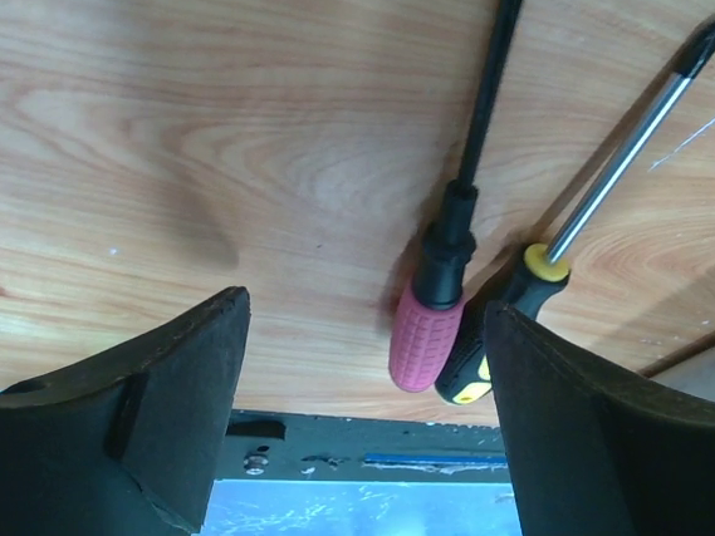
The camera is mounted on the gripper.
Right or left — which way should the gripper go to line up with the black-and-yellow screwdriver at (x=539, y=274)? right
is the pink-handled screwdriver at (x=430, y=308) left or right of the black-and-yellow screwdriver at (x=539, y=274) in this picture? left
